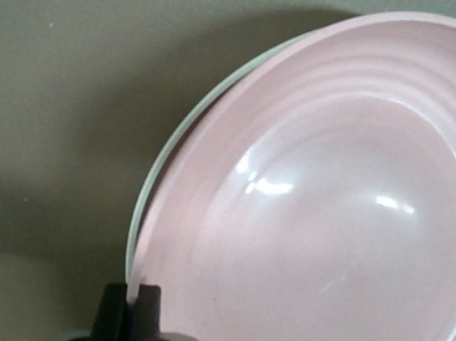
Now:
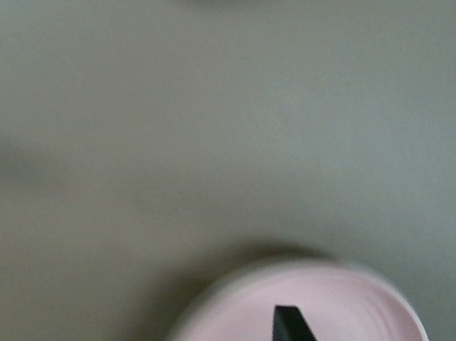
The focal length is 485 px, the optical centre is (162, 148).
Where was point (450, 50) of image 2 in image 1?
out of view
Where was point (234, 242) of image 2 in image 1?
[237, 8]
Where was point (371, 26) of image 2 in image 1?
out of view
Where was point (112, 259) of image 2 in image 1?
[21, 57]
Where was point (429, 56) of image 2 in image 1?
out of view
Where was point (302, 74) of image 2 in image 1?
out of view
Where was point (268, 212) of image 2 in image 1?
out of view
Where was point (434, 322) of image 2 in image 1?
out of view
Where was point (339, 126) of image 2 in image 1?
out of view
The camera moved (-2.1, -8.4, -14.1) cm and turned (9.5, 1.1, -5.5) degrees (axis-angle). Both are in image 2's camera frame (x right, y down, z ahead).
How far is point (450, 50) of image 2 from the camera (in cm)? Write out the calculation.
Match in image 1: out of view, so can't triangulate
Depth ≈ 32.9 cm
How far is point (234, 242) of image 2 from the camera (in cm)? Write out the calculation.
Match in image 1: (237, 8)
Lens distortion: small
Without the rotation = (237, 8) rotated by (-9.5, -1.1, 5.5) degrees = (234, 99)
Disparity in y = 99 - 242 = -143 px
Pixels from centre = 99 - 148 = -49 px
Depth = (focal length × move down - pixels from centre × move ahead) / disparity = (485 × (-8.4) - (-49) × (-14.1)) / (-143) = (-4074 - 690.9) / (-143) = -4764.9 / (-143) = 33.3 cm
